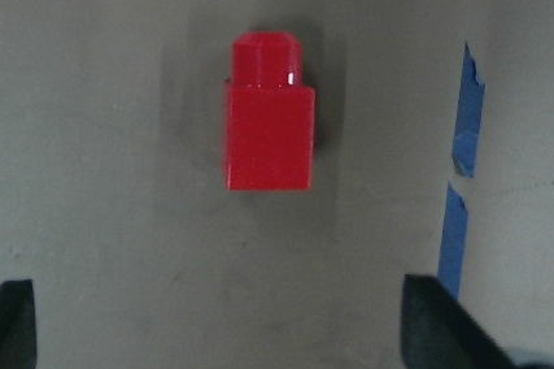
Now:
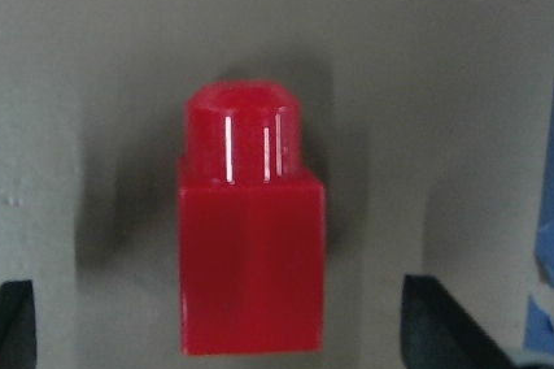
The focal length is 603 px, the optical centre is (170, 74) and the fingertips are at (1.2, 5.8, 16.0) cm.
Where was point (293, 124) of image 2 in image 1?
[298, 56]
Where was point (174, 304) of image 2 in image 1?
[217, 177]
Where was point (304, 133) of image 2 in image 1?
[304, 65]
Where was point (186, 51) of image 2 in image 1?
[231, 13]
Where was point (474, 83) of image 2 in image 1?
[413, 41]
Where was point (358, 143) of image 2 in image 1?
[338, 78]
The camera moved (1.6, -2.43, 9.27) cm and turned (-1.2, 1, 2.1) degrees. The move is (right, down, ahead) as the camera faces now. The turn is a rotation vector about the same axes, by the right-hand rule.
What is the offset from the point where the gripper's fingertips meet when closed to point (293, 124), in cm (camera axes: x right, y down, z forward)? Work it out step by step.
Same point in image 1: (298, 56)
Lens distortion: small
Corrected for the turn = (298, 56) rotated by (1.2, -1, -2.1) degrees = (286, 39)
Shift in y = 39 − 124 = -85 px
Pixels from centre = 39 − 74 = -35 px
Depth = (focal length × move down − pixels from centre × move ahead) / shift = (603 × (-2.43) − (-35) × 9.27) / (-85) = (-1465.29 − (-324.45)) / (-85) = -1140.84 / (-85) = 13.4 cm
Right of the camera = (x − centre x) × depth / focal length = (293 − 170) × 13.4 / 603 = 2.7 cm
Down from the camera = (y − centre y) × depth / focal length = (124 − 74) × 13.4 / 603 = 1.1 cm
Offset = (right, down, depth) − fingertips = (2.7, 1.1, 13.4) − (1.2, 5.8, 16.0) = (1.5, -4.7, -2.6) cm
If I closed now, would that point be between the fingertips? no
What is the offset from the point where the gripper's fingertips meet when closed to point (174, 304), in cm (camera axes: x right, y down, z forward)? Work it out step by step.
Same point in image 1: (217, 177)
Lens distortion: small
Corrected for the turn = (217, 177) rotated by (1.2, -1, -2.1) degrees = (210, 162)
Shift in y = 162 − 304 = -142 px
Pixels from centre = 162 − 74 = 88 px
Depth = (focal length × move down − pixels from centre × move ahead) / shift = (603 × (-2.43) − 88 × 9.27) / (-142) = (-1465.29 − 815.76) / (-142) = -2281.05 / (-142) = 16.1 cm
Right of the camera = (x − centre x) × depth / focal length = (174 − 170) × 16.1 / 603 = 0.1 cm
Down from the camera = (y − centre y) × depth / focal length = (304 − 74) × 16.1 / 603 = 6.1 cm
Offset = (right, down, depth) − fingertips = (0.1, 6.1, 16.1) − (1.2, 5.8, 16.0) = (-1.1, 0.3, 0.1) cm
If I closed now, would that point be between the fingertips? yes
